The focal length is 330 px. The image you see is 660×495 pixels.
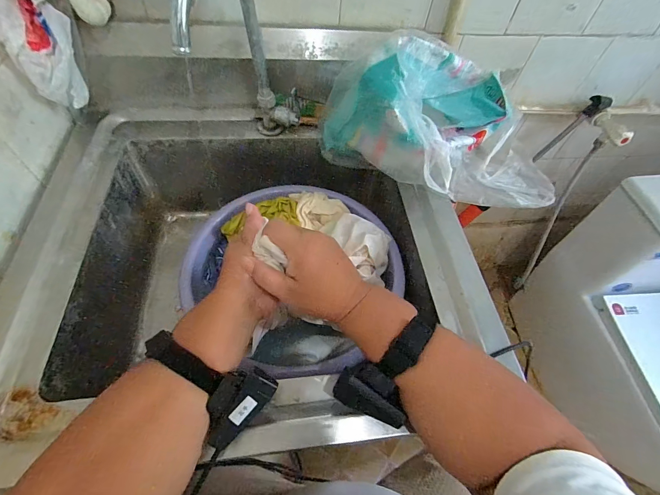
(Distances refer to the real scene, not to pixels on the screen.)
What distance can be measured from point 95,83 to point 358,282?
0.530 m

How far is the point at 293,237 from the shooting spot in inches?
12.25

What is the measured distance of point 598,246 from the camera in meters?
0.762

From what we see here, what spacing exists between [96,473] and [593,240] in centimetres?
97.4

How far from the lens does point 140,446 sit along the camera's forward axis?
0.249 metres

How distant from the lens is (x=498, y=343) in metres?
0.383

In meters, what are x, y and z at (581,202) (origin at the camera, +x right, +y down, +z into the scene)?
(0.756, -0.134, 0.984)

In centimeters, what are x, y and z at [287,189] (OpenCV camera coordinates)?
(-7.6, -10.3, 58.5)

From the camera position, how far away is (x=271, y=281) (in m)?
0.311

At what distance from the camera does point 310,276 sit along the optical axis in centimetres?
31.0

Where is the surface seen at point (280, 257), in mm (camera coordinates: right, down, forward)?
(-47, 9, 314)

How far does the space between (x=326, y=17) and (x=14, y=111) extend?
0.461 metres

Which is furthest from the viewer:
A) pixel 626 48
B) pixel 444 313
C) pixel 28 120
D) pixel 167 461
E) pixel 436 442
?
pixel 626 48

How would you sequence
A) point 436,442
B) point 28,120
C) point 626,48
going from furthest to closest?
1. point 626,48
2. point 28,120
3. point 436,442

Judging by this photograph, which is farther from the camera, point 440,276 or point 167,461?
point 440,276

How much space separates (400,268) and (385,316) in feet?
0.683

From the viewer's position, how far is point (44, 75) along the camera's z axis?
434 millimetres

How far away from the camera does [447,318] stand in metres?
0.407

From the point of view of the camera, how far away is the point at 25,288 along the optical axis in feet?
1.240

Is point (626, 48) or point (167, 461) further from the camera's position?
point (626, 48)

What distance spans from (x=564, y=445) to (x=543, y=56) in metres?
0.669

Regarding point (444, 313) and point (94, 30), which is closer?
point (444, 313)

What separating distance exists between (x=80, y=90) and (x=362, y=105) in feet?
1.344
